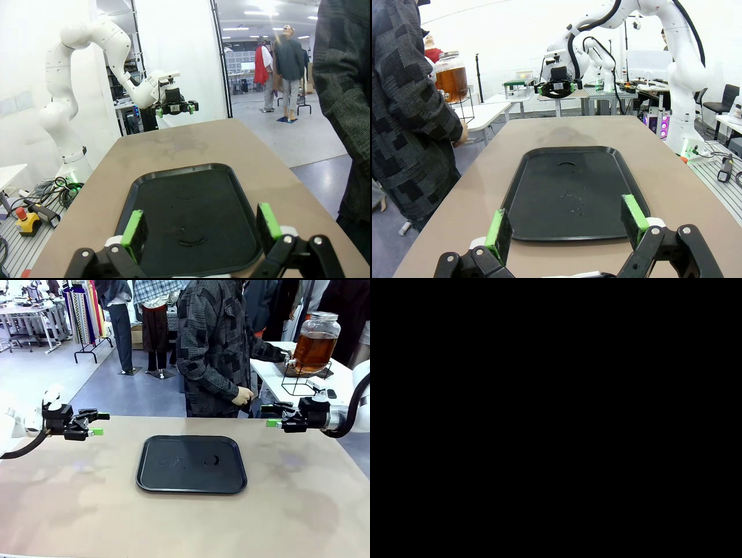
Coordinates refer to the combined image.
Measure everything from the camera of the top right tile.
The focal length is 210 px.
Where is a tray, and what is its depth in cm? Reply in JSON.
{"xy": [571, 196], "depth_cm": 41.1}
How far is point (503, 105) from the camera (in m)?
1.270
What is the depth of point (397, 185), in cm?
42.7
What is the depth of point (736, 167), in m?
0.636
